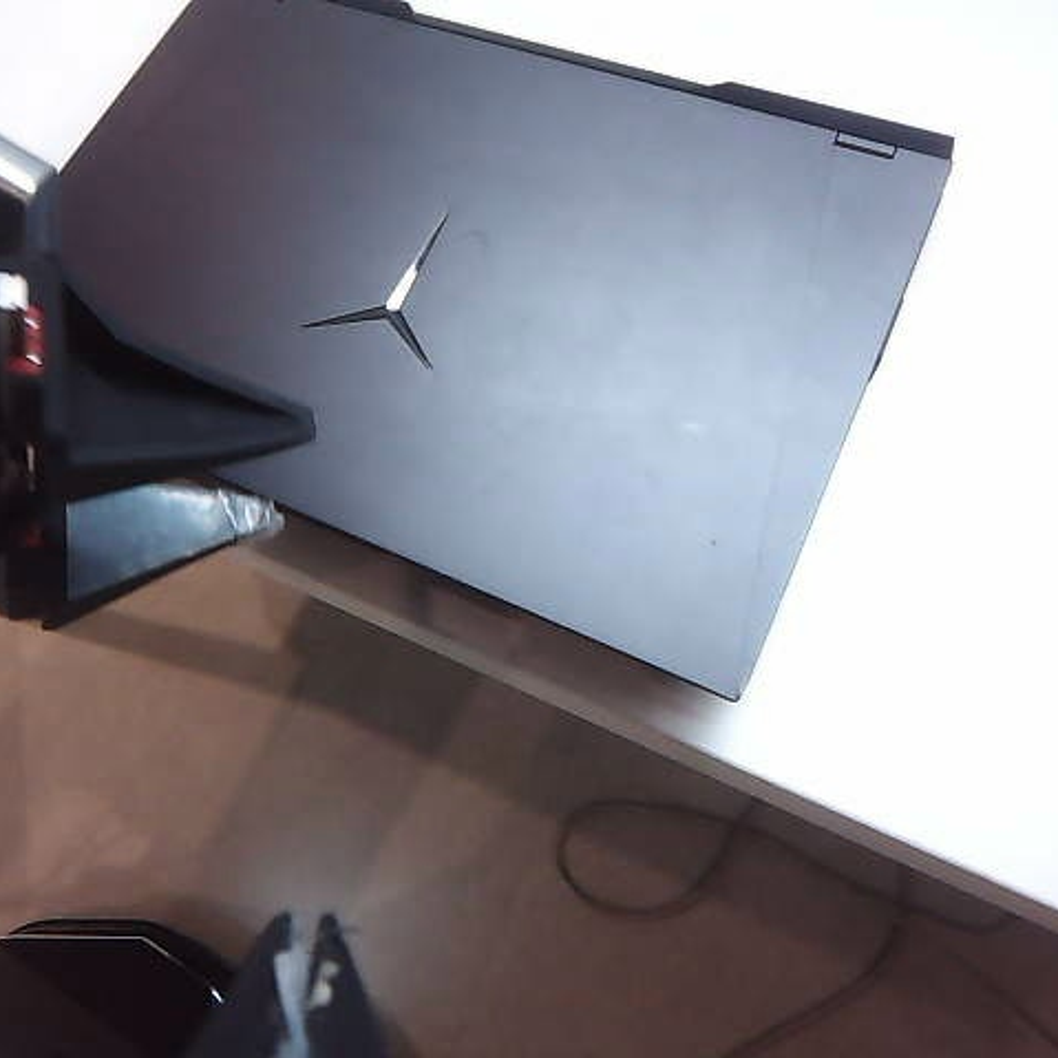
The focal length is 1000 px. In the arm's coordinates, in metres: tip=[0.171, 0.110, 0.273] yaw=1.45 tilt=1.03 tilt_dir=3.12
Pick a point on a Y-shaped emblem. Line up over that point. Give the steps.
Y-shaped emblem: pixel (394, 312)
Spot straight below the gripper: (545, 1030)
Error right in the image ≈ -0.033 m
Error up in the image ≈ 0.255 m
Image right, in the arm's axes = (cos(yaw), sin(yaw)) = (cos(1.45), sin(1.45)) = (0.121, 0.993)
Image up, in the arm's axes = (-sin(yaw), cos(yaw)) = (-0.993, 0.121)
Move = error right × image right + error up × image up = -0.033 × (0.121, 0.993) + 0.255 × (-0.993, 0.121) = (-0.257, -0.002) m
New position = tip + move = (0.171, 0.110) + (-0.257, -0.002) = (-0.086, 0.108) m
Distance to move = √((-0.257)² + (-0.002)²) = 0.257 m
Already lined up (within 0.02 m)? 0.257 ≥ 0.02, so no
